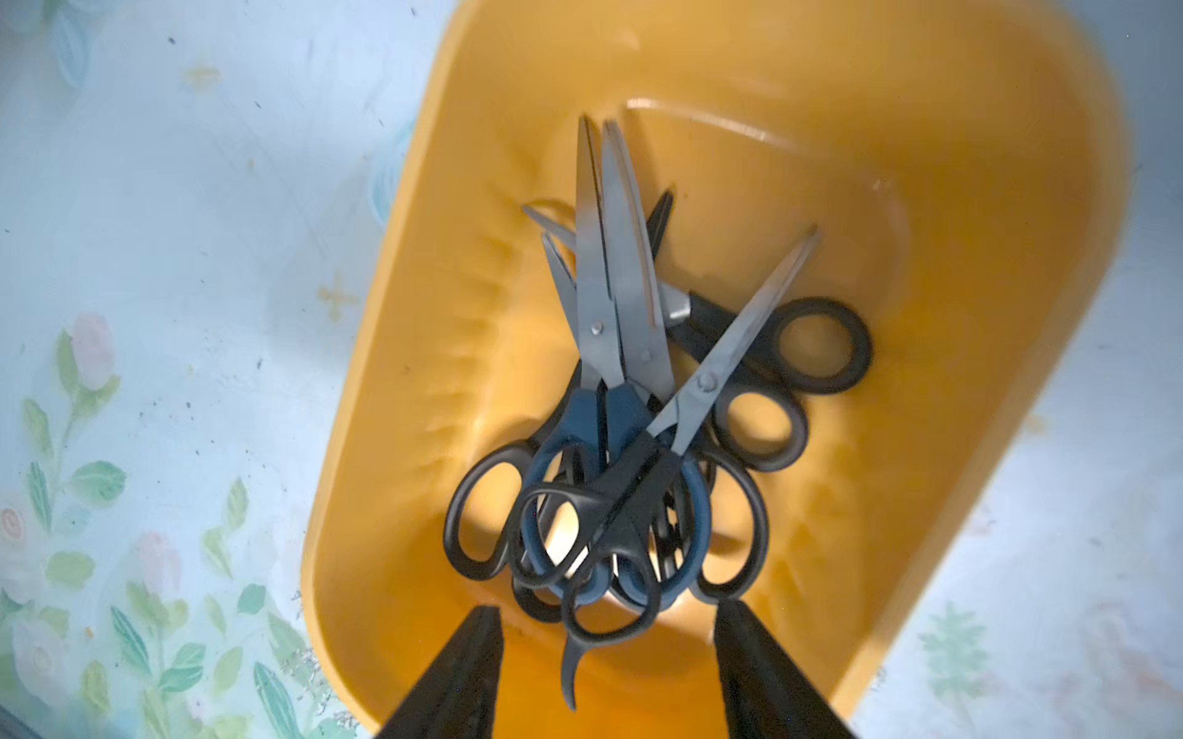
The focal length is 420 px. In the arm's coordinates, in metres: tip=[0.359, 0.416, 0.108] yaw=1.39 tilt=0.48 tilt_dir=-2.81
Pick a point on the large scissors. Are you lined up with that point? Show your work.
Large scissors: at (700, 319)
Spot straight below the gripper: (620, 559)
Error right in the picture ≈ 0.021 m
Error up in the picture ≈ 0.070 m
Picture right, in the arm's axes = (cos(yaw), sin(yaw)) = (cos(1.39), sin(1.39)) = (0.180, 0.984)
Picture up, in the arm's axes = (-sin(yaw), cos(yaw)) = (-0.984, 0.180)
Move = error right × picture right + error up × picture up = 0.021 × (0.180, 0.984) + 0.070 × (-0.984, 0.180) = (-0.065, 0.033) m
Target = tip + move = (0.359, 0.416) + (-0.065, 0.033) = (0.294, 0.449) m
Distance to move = √((-0.065)² + 0.033²) = 0.073 m
Lined up (within 0.02 m)? 0.073 ≥ 0.02, so no
